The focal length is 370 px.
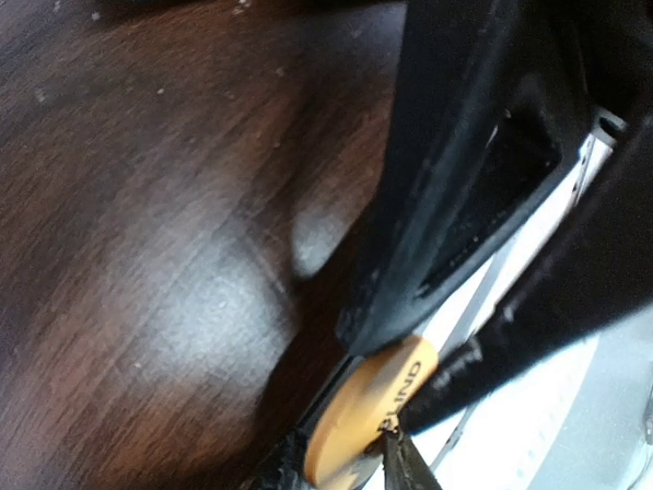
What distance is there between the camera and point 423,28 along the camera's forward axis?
4.6 cm

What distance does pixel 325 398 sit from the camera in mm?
88

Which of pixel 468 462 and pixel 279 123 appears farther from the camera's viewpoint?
pixel 468 462

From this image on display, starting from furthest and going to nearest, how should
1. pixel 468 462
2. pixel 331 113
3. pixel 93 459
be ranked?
pixel 468 462 → pixel 331 113 → pixel 93 459

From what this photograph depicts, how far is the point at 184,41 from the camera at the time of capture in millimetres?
69

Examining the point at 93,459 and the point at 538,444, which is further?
the point at 538,444

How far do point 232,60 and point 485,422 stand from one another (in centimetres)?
14.3

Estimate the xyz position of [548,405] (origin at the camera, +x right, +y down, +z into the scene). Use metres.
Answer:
(0.107, 0.077, 0.143)

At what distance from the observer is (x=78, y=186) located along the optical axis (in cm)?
6.1

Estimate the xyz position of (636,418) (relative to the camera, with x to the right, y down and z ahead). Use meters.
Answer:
(0.326, 0.182, 0.261)

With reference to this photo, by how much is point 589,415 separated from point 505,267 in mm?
150

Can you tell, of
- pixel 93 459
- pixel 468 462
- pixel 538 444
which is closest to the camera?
pixel 93 459

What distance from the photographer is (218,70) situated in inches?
2.90

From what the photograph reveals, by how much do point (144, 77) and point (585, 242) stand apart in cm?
8.3

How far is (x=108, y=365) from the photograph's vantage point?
0.209 feet

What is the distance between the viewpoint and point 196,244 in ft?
0.240

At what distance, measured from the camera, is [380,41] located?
94 mm

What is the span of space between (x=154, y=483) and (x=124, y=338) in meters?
0.036

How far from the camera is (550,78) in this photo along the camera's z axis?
52 mm

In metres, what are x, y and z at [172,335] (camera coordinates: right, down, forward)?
(-0.032, 0.019, 0.071)

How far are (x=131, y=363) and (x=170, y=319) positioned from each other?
1.3cm

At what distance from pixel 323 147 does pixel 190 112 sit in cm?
3.2
